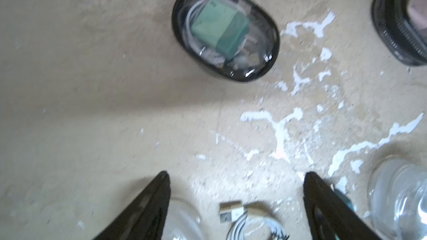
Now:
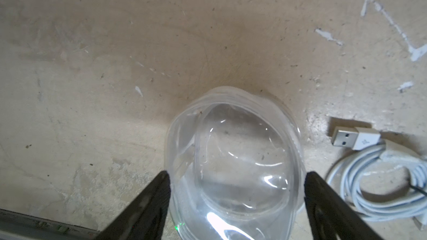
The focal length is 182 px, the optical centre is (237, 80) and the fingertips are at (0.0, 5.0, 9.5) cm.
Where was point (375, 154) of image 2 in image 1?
[243, 221]
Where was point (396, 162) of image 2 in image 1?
[256, 222]
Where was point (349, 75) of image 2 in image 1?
[220, 176]
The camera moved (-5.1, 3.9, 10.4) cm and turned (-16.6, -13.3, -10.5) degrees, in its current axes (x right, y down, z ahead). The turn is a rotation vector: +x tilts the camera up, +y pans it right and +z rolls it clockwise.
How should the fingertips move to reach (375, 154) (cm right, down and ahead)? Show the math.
In image 1: (243, 221)
Lens distortion: small
Corrected for the turn = (243, 221) rotated by (16.6, 13.3, 10.5) degrees = (264, 155)
Parallax in x = 264 − 375 = -111 px
Pixels from centre = 264 − 237 = 27 px
Depth = (focal length × move right − pixels from centre × move ahead) / parallax = (182 × (-5.1) − 27 × 10.4) / (-111) = (-928.2 − 280.8) / (-111) = -1209 / (-111) = 10.9 cm
Right of the camera ≈ 8.3 cm
Down from the camera ≈ 4.2 cm
From the fingertips = (right, down, depth) − fingertips = (8.3, 4.2, 10.9) − (0.0, 5.0, 9.5) = (8.3, -0.8, 1.4) cm
Between the fingers? no
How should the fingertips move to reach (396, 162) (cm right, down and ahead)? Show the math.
In image 1: (256, 222)
Lens distortion: small
Corrected for the turn = (256, 222) rotated by (16.6, 13.3, 10.5) degrees = (275, 159)
Parallax in x = 275 − 396 = -121 px
Pixels from centre = 275 − 237 = 38 px
Depth = (focal length × move right − pixels from centre × move ahead) / parallax = (182 × (-5.1) − 38 × 10.4) / (-121) = (-928.2 − 395.2) / (-121) = -1323.4 / (-121) = 10.9 cm
Right of the camera ≈ 9.6 cm
Down from the camera ≈ 4.6 cm
From the fingertips = (right, down, depth) − fingertips = (9.6, 4.6, 10.9) − (0.0, 5.0, 9.5) = (9.6, -0.4, 1.4) cm
Between the fingers? no
